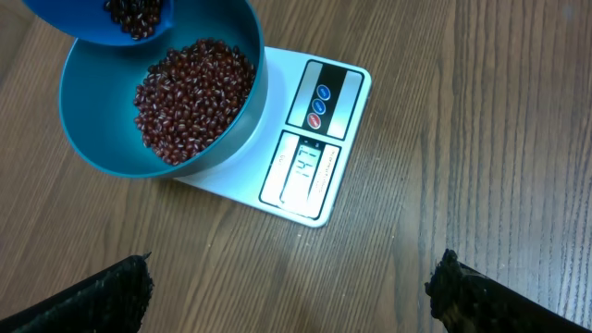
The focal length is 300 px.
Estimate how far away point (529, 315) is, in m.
0.061
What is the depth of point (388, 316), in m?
0.238
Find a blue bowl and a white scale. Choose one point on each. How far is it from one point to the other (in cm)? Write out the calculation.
Blue bowl: pixel (104, 73), depth ≈ 26.1 cm
White scale: pixel (280, 176), depth ≈ 26.6 cm
Difference in the image plane ≈ 17.9 cm
Depth difference = 26.6 − 26.1 = 0.5 cm
Straight-line distance = √(difference in the image plane² + depth difference²) = √(17.9² + 0.5²) = 17.9 cm
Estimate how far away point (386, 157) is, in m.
0.269
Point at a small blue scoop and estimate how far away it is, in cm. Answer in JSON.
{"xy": [79, 17], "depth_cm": 23.4}
